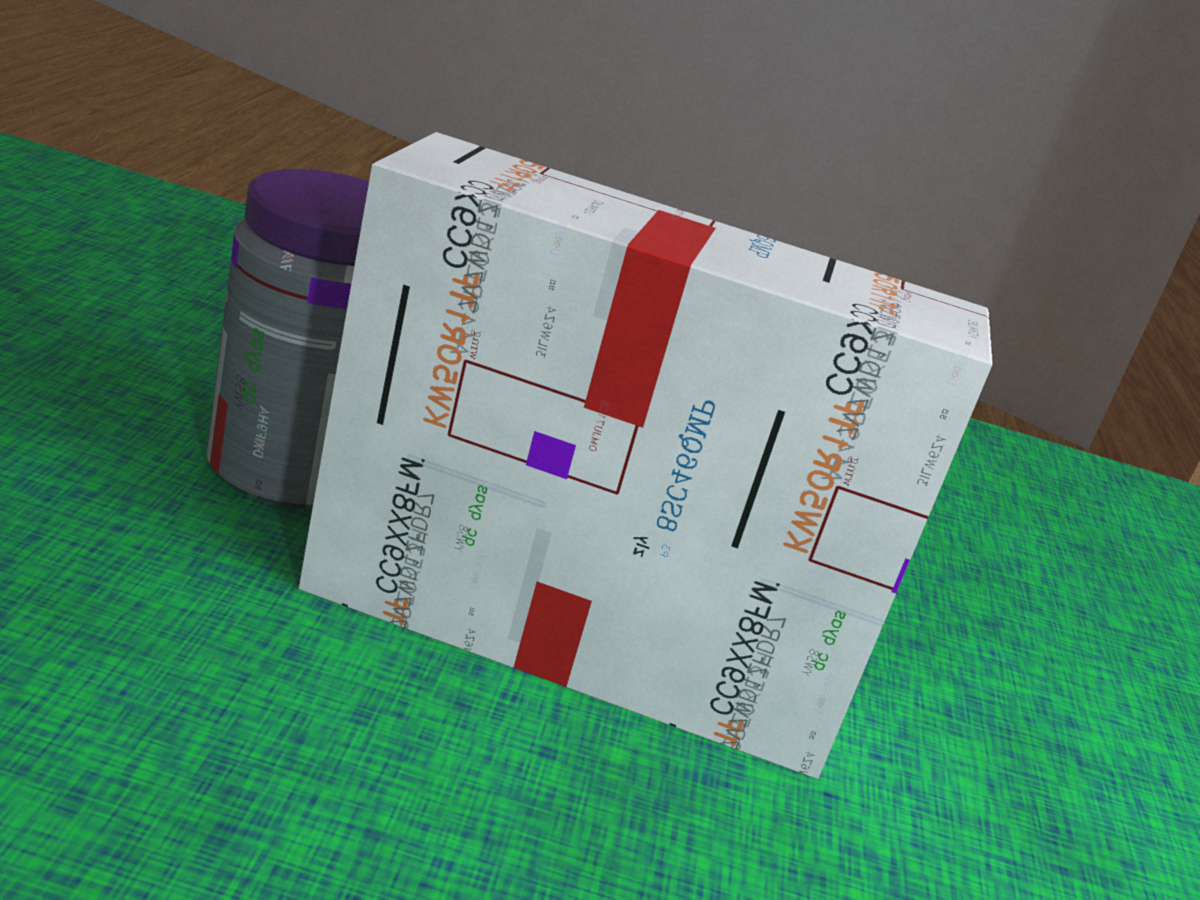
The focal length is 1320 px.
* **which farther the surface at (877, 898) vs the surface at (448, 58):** surface at (448, 58)
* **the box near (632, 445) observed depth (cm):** 43.2
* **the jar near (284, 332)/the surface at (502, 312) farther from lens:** jar near (284, 332)
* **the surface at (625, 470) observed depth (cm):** 43.6
